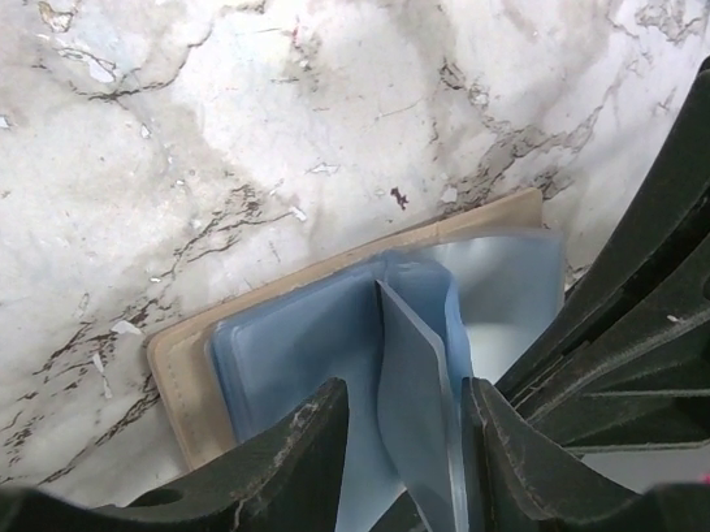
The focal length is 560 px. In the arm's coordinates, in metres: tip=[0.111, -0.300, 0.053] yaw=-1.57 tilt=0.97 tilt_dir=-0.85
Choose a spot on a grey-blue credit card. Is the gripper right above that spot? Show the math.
Grey-blue credit card: pixel (416, 376)
Where the gripper would land: (331, 361)
Error right in the picture: about 0.010 m
Error up in the picture: about -0.001 m
Picture right, in the arm's axes = (cos(yaw), sin(yaw)) = (cos(-1.57), sin(-1.57)) = (0.001, -1.000)
Picture up, in the arm's axes = (-sin(yaw), cos(yaw)) = (1.000, 0.001)
Move = error right * picture right + error up * picture up = 0.010 * (0.001, -1.000) + (-0.001) * (1.000, 0.001) = (-0.001, -0.010) m
Target = tip + move = (0.111, -0.300) + (-0.001, -0.010) = (0.110, -0.310) m
Distance to move = sqrt((-0.001)^2 + (-0.010)^2) = 0.010 m
Lined up (within 0.02 m)? 0.010 < 0.02, so yes
